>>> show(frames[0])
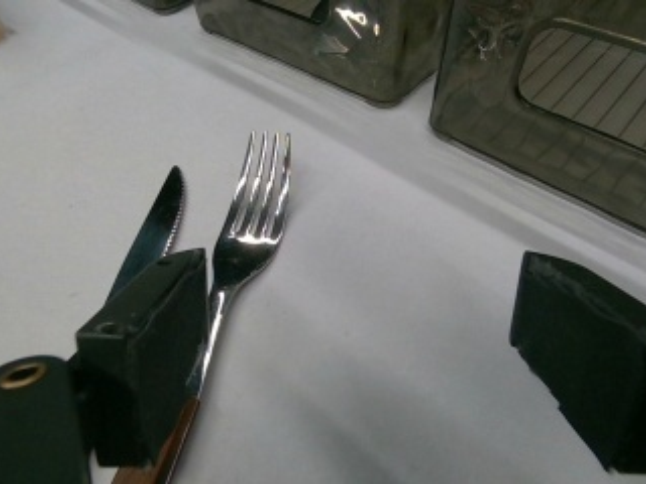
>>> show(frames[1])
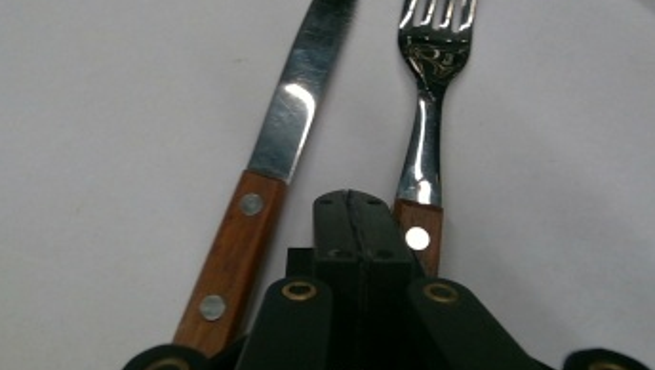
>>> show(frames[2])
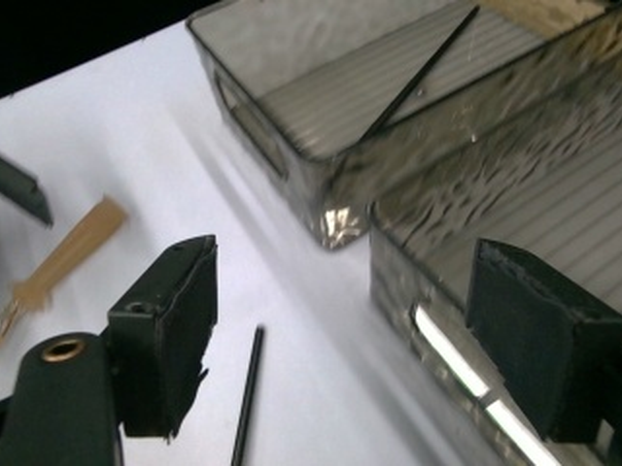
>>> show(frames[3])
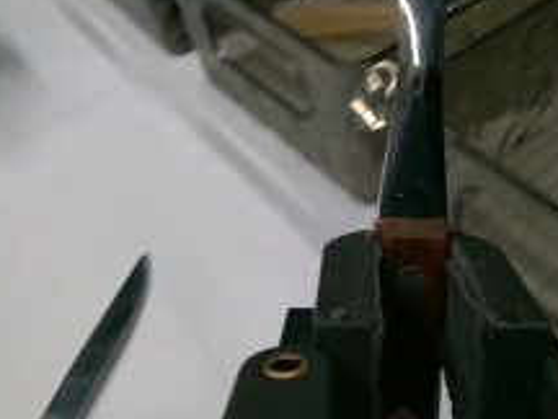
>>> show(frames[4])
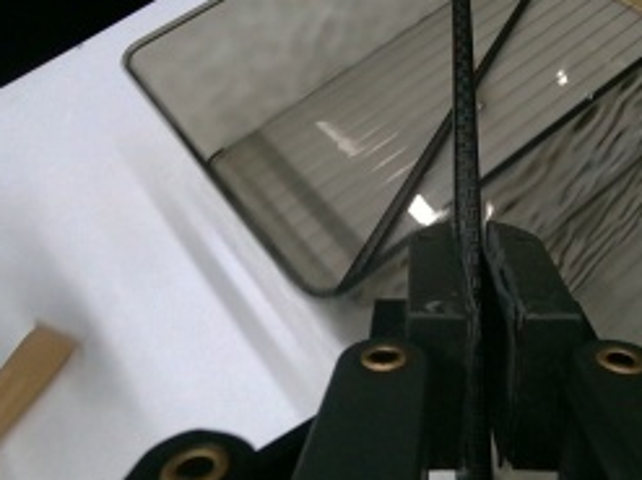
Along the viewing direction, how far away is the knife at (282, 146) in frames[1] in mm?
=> Around 119 millimetres.
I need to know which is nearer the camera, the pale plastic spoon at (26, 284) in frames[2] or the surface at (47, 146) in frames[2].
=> The pale plastic spoon at (26, 284) in frames[2].
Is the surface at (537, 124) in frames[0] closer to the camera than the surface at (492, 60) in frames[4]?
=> Yep.
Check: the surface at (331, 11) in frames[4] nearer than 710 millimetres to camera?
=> Yep.
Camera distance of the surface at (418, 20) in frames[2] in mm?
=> Around 352 millimetres.
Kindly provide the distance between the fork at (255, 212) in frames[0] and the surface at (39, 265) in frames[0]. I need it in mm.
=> Around 87 millimetres.
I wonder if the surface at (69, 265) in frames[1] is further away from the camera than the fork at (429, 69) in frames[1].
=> Nope.
